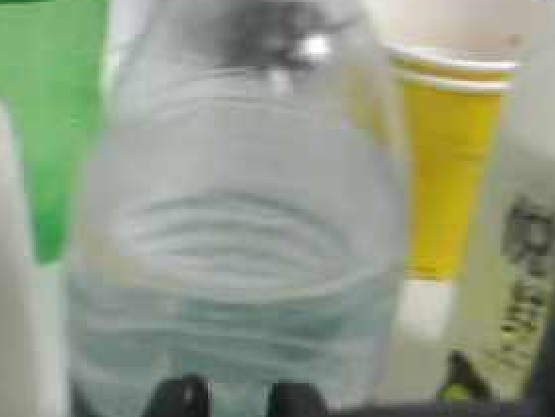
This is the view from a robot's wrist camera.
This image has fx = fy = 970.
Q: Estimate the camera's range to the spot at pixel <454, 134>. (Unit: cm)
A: 28.4 centimetres
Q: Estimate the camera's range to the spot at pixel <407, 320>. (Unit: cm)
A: 30.3 centimetres
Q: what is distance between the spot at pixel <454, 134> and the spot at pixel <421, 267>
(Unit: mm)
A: 51 millimetres
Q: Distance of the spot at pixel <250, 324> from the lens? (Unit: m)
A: 0.149 metres
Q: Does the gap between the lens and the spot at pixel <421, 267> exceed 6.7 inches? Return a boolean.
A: True
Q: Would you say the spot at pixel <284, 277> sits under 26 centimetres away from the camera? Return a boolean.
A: True
